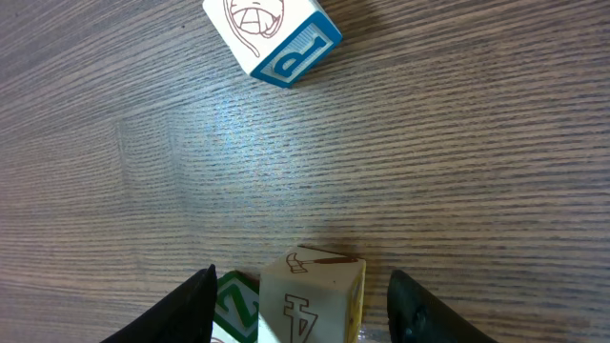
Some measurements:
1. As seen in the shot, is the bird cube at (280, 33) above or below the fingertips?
The bird cube at (280, 33) appears above the fingertips in the shot.
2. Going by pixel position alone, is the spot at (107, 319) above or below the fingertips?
In the image, the spot at (107, 319) is below the fingertips.
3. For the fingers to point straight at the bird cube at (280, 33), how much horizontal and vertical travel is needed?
It needs 6 millimetres to the left and 70 millimetres up.
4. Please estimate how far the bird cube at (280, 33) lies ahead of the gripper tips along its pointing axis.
29 millimetres or so.
